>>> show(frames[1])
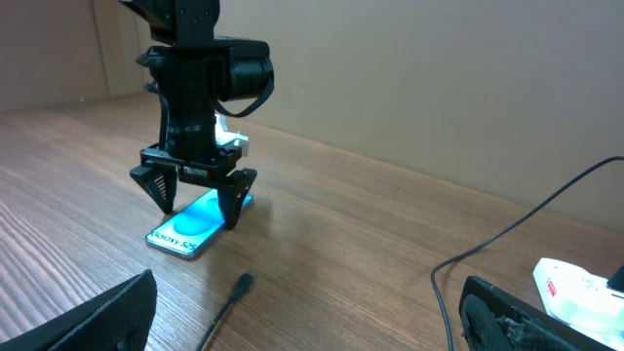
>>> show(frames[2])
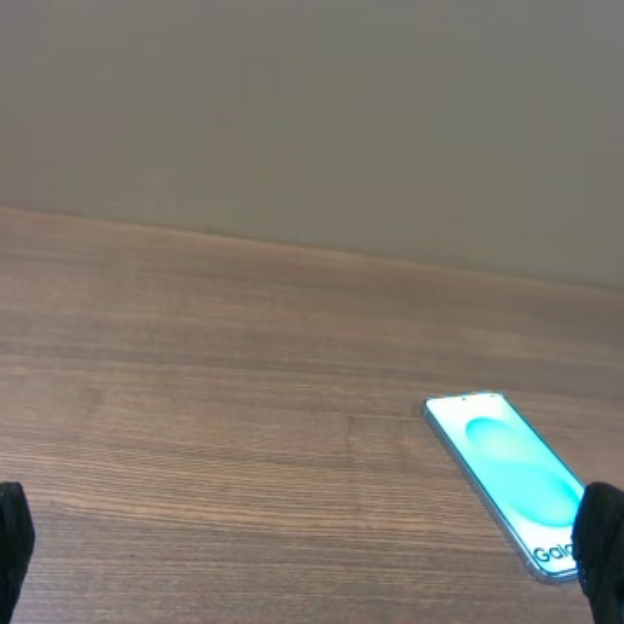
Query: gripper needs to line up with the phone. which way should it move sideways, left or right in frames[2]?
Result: right
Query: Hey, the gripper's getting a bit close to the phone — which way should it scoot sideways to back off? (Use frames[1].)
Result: right
